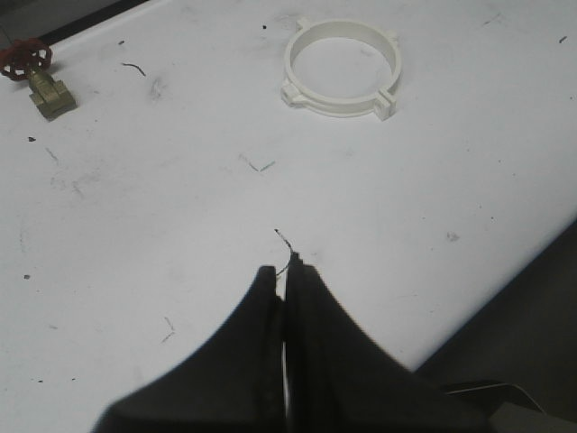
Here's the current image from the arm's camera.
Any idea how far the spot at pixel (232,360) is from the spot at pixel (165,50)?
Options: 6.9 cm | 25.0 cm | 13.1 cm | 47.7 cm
47.7 cm
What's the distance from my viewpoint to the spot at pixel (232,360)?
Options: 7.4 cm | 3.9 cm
7.4 cm
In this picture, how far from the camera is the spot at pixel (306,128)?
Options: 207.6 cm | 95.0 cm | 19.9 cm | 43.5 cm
43.5 cm
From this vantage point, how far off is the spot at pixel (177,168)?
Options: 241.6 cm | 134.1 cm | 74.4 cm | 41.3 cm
41.3 cm
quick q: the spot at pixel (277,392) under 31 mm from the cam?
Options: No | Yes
No
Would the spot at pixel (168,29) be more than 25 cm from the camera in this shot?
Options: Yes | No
Yes
